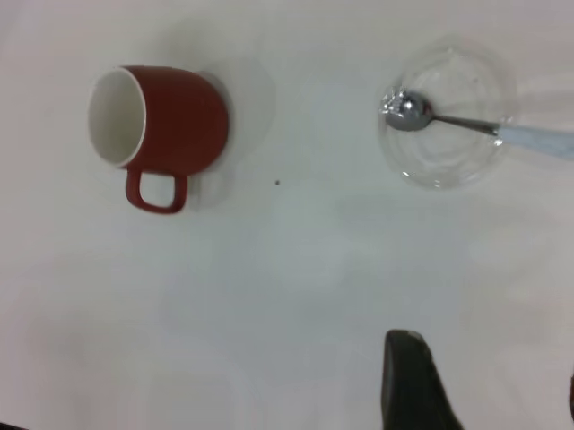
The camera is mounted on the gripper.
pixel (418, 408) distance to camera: 9.1cm.
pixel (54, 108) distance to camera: 65.1cm.
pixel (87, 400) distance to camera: 64.4cm.
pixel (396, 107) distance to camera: 37.0cm.
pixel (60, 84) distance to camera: 63.7cm.
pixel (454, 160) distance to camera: 35.3cm.
